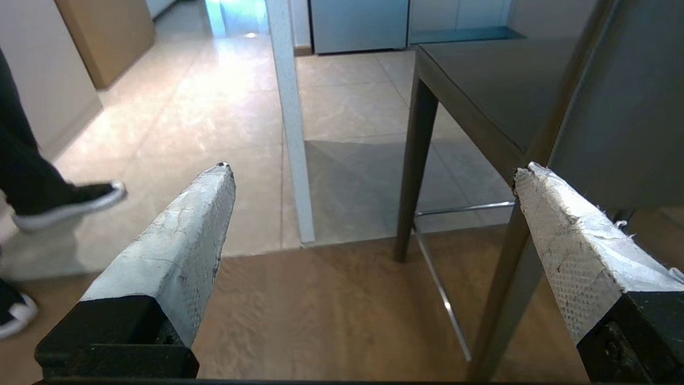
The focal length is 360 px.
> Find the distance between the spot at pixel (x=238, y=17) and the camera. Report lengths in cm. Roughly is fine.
About 343 centimeters from the camera.
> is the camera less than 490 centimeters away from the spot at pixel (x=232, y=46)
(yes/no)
Yes
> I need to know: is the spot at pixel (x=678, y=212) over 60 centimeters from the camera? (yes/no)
Yes
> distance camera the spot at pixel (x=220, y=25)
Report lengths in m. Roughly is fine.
About 3.20 meters.
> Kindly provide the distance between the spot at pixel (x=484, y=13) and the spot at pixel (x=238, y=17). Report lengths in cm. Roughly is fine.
Somewhere around 223 centimeters.
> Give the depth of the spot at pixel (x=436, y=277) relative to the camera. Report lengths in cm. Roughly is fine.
Close to 82 centimeters.
